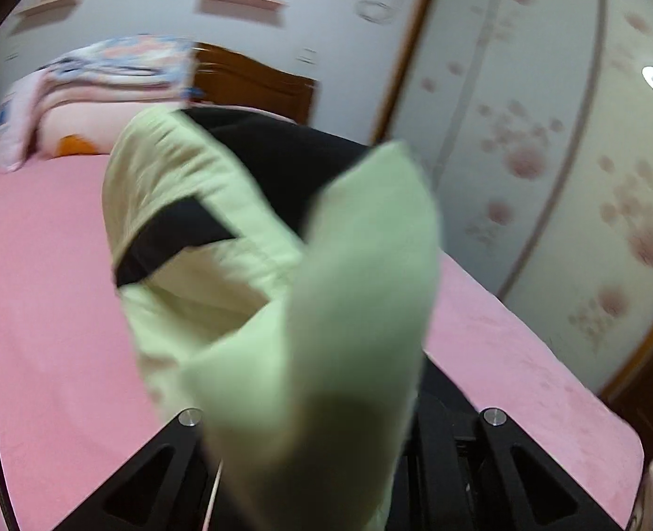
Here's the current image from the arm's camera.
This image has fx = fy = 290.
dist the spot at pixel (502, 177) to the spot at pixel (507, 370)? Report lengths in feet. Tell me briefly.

The distance is about 3.8 ft.

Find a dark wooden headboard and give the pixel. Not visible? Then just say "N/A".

(254, 82)

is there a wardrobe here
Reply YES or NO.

YES

